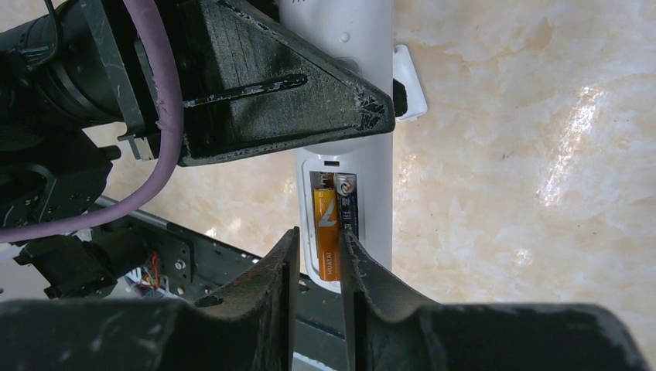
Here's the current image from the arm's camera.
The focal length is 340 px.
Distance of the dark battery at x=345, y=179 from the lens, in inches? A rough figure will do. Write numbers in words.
six inches
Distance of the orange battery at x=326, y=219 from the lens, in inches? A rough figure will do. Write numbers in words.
six inches
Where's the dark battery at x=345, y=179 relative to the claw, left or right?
right
